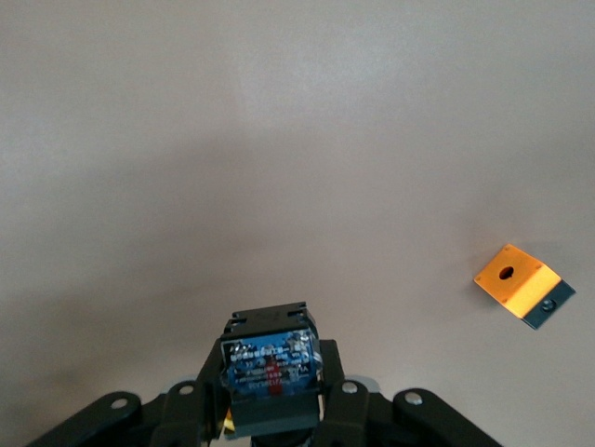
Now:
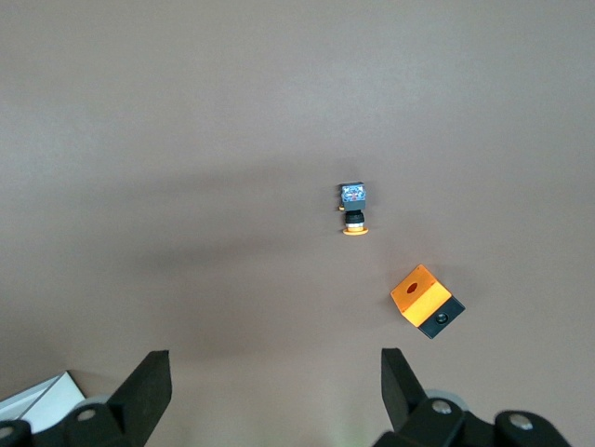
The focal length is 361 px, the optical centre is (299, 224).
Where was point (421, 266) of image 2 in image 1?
[511, 247]
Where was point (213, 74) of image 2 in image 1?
[256, 29]
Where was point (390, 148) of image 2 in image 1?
[475, 109]
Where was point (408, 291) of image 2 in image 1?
[502, 277]
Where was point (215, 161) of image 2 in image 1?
[264, 142]
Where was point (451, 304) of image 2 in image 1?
[560, 288]
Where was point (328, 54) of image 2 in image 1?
out of view
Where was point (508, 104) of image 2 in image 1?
out of view
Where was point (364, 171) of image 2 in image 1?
[445, 140]
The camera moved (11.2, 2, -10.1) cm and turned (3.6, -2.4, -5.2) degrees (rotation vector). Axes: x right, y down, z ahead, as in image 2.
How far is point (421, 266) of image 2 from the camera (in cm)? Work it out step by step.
Match in image 1: (511, 247)
Lens distortion: small
With the camera's turn undone = (511, 247) rotated by (-3.6, 2.4, 5.2) degrees = (529, 291)
Parallax in x = 529 - 421 = 108 px
Pixels from centre = 529 - 299 = 230 px
Depth = (focal length * move right - pixels from centre * move ahead) / parallax = (361 * 11.2 - 230 * (-10.1)) / 108 = (4043.2 - (-2323)) / 108 = 6366.2 / 108 = 58.9 cm
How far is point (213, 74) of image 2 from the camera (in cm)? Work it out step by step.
Match in image 1: (256, 29)
Lens distortion: small
With the camera's turn undone = (256, 29) rotated by (-3.6, 2.4, 5.2) degrees = (289, 56)
Parallax in x = 289 - 213 = 76 px
Pixels from centre = 289 - 299 = -10 px
Depth = (focal length * move right - pixels from centre * move ahead) / parallax = (361 * 11.2 - (-10) * (-10.1)) / 76 = (4043.2 - 101) / 76 = 3942.2 / 76 = 51.9 cm
